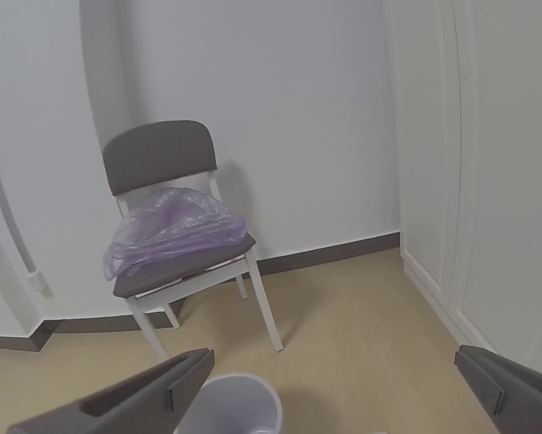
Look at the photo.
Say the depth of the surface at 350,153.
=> 44 in.
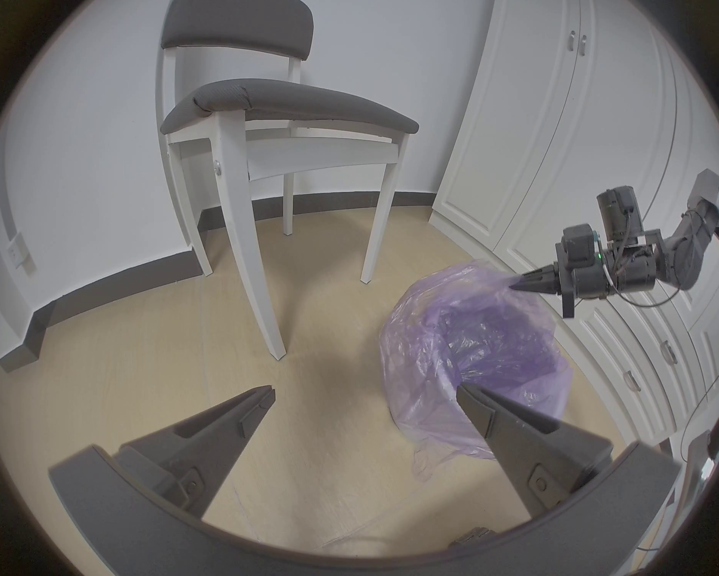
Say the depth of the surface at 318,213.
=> 35 in.
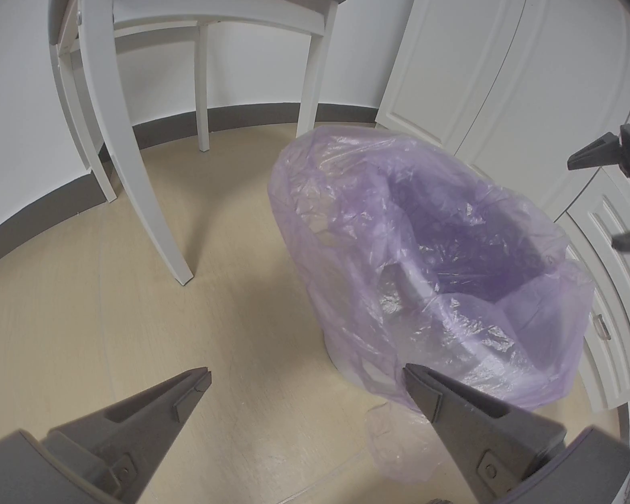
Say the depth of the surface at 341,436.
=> 9 in.
